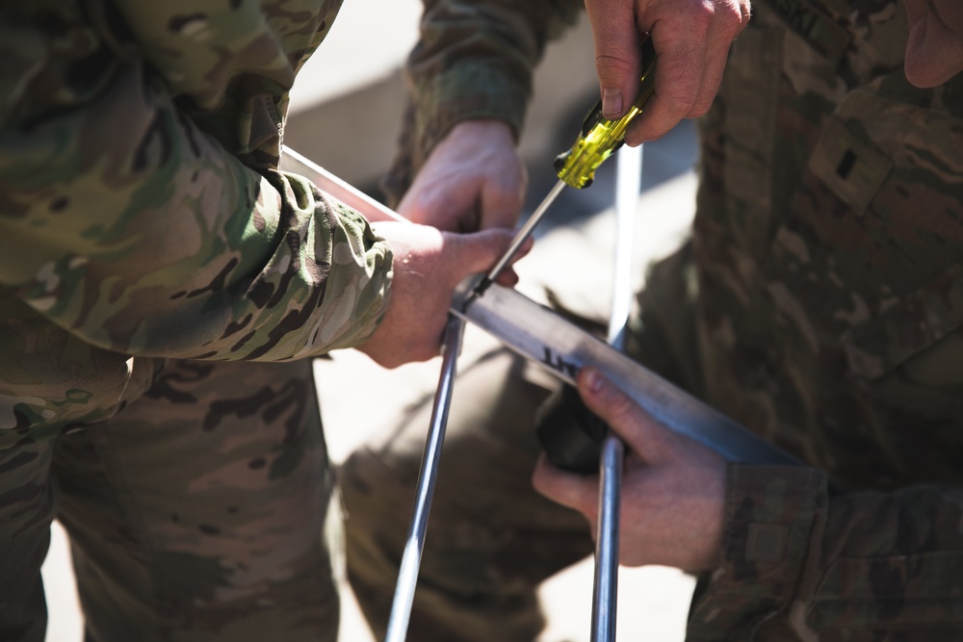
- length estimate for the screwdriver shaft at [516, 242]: 4 inches.
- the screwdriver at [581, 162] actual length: 7 inches.
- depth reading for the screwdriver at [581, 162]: 32 inches.
